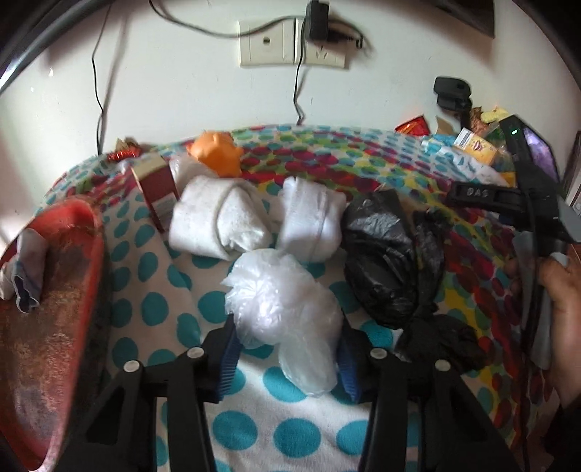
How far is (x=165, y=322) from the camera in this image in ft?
0.427

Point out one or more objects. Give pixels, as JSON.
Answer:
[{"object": "crumpled clear plastic bag", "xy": [281, 309]}]

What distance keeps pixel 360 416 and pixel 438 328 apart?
6.3cm

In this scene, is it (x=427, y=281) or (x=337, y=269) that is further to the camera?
(x=337, y=269)

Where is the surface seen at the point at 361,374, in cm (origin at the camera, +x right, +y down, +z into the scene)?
(2.7, 4.4, 6.8)

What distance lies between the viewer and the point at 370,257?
12.1cm

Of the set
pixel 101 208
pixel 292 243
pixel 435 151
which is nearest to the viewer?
pixel 292 243

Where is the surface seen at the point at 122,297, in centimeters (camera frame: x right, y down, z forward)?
(-13.1, 3.8, 14.1)

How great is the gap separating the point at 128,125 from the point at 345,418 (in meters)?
0.491

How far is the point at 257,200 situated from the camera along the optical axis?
0.153 meters

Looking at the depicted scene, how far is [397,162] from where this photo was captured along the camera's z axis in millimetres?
285

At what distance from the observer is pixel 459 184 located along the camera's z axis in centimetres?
16.2

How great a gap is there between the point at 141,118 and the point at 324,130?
0.330m

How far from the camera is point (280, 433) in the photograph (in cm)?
9.1

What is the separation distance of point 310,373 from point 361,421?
0.051 metres

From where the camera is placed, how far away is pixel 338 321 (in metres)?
0.098

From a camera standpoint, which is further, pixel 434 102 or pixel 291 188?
pixel 434 102

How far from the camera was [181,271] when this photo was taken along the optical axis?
160mm
